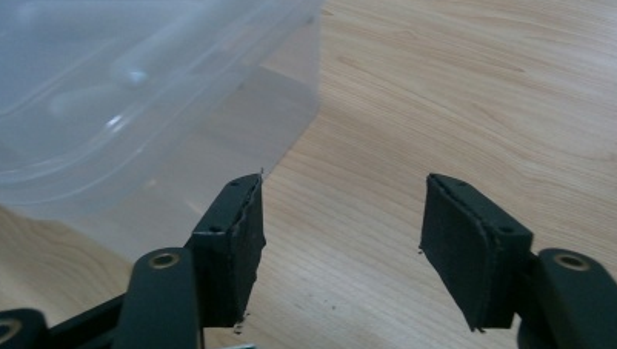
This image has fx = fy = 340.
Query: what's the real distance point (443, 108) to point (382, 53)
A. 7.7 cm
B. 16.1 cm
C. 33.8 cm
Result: A.
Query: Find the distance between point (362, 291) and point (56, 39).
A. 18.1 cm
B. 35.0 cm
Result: B.
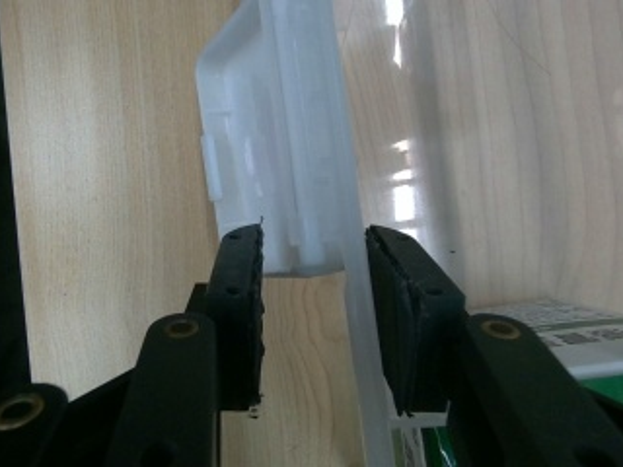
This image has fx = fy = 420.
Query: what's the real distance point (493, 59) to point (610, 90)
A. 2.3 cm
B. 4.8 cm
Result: B.
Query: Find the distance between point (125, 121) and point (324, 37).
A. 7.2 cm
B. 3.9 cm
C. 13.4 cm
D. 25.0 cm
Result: C.
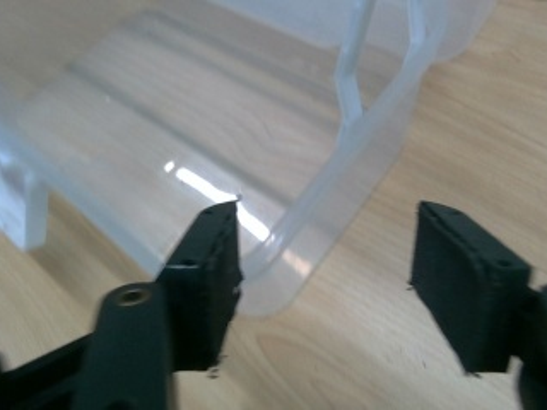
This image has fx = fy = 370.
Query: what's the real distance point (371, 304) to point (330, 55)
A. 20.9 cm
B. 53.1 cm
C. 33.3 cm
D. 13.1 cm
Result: A.
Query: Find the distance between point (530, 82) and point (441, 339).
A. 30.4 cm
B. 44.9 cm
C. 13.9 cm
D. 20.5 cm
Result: D.
